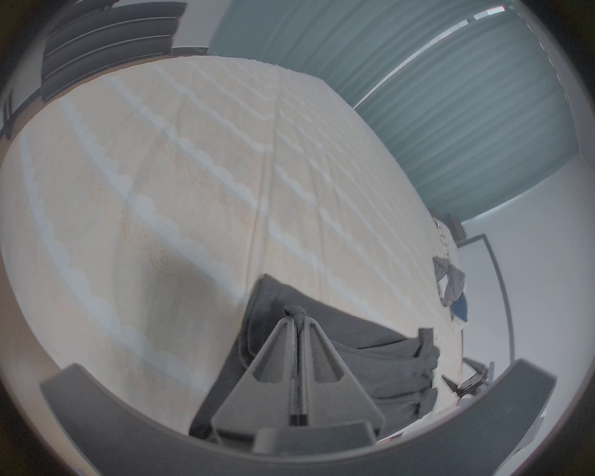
**Question:** Let me know the depth of pixel (259, 107). Use a full sentence.
**Answer:** The distance between the lens and pixel (259, 107) is 241 mm.

**Question:** What's the distance from my viewpoint to pixel (216, 119)? Use a full sentence.
**Answer:** The z-distance from the camera to pixel (216, 119) is 173 mm.

**Question:** For this image, determine the depth of pixel (251, 291). Use a full sentence.
**Answer:** From the lens, pixel (251, 291) is about 128 mm away.

**Question:** What's the spatial distance between pixel (376, 238) and pixel (167, 329)? Use a full sentence.
**Answer:** Pixel (167, 329) lies at a distance from pixel (376, 238) of about 339 mm.

**Question:** Of pixel (246, 141) and pixel (352, 210), which has the smaller depth? Use a full sentence.
**Answer:** For pixel (246, 141) versus pixel (352, 210), closer to the camera is pixel (246, 141).

**Question:** Pick the farther one: pixel (167, 329) or pixel (376, 238). Use a full sentence.
**Answer:** Out of pixel (167, 329) and pixel (376, 238), the one further from the camera is pixel (376, 238).

